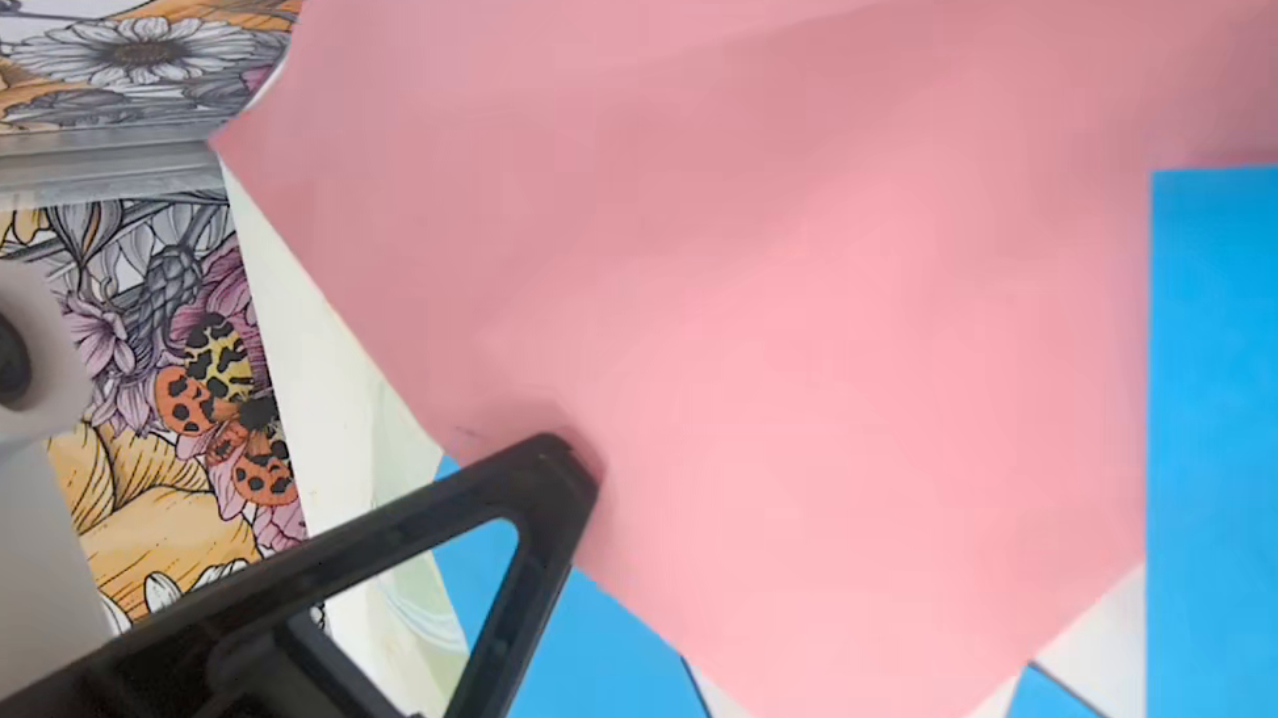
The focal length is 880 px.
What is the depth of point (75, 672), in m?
0.15
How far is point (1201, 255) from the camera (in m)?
0.13
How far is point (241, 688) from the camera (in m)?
0.16
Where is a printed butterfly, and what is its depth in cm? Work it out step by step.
Position in the image: (210, 403)
Edge pixels: (186, 348), (267, 505)
Apparent span = sqrt((267 - 186)^2 + (505 - 348)^2) = 177 px
Real span ≈ 13.1 cm
Depth = focal length * real span / apparent span = 880 * 13.1 / 177 = 65.1 cm
